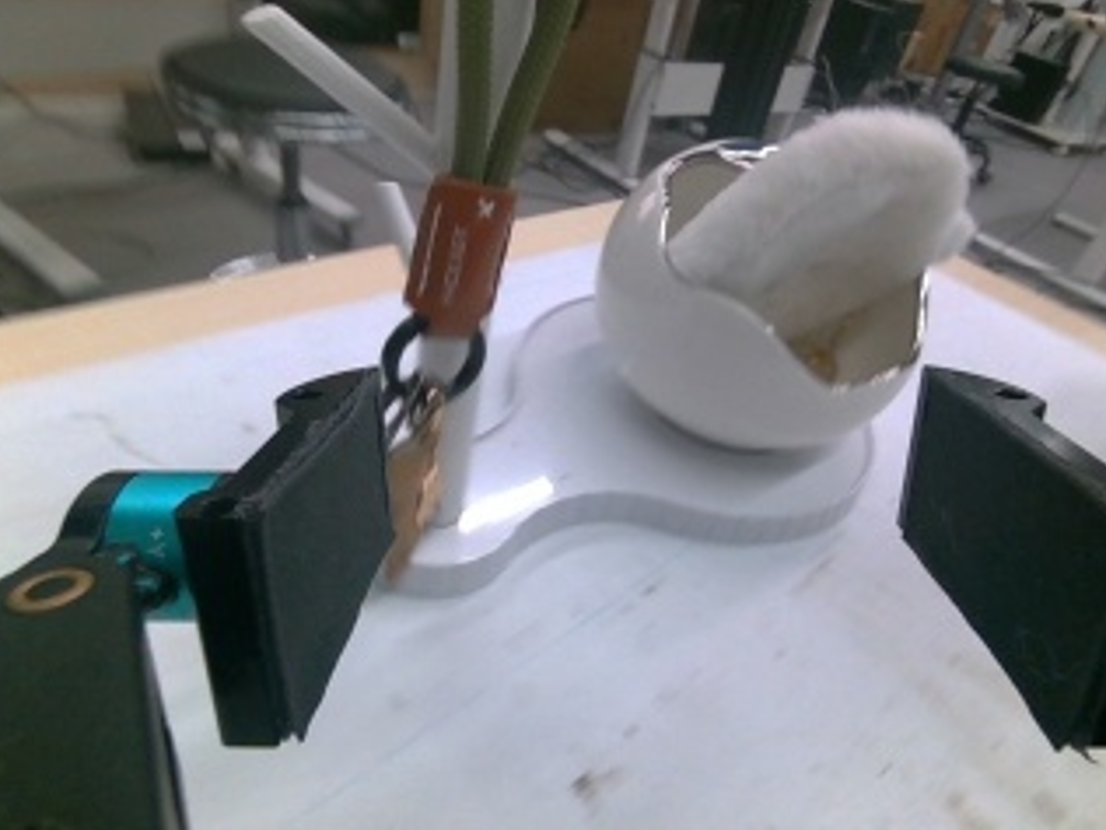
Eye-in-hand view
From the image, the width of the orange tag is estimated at 2 centimetres.
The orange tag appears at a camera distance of 19 centimetres.
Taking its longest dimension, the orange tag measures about 4 centimetres.
